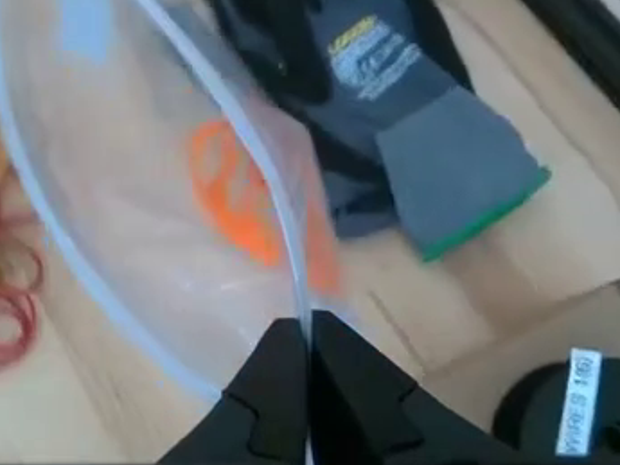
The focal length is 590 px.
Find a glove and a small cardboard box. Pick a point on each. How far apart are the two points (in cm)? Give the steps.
Glove: at (335, 35), depth ≈ 31.7 cm
Small cardboard box: at (599, 322), depth ≈ 23.5 cm
Gap in the image plane ≈ 17.4 cm
Depth gap = 31.7 − 23.5 = 8.2 cm
Total distance = √(gap in the image plane² + depth gap²) = √(17.4² + 8.2²) = 19.2 cm
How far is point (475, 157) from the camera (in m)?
0.282
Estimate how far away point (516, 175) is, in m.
0.278
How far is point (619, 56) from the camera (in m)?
0.298
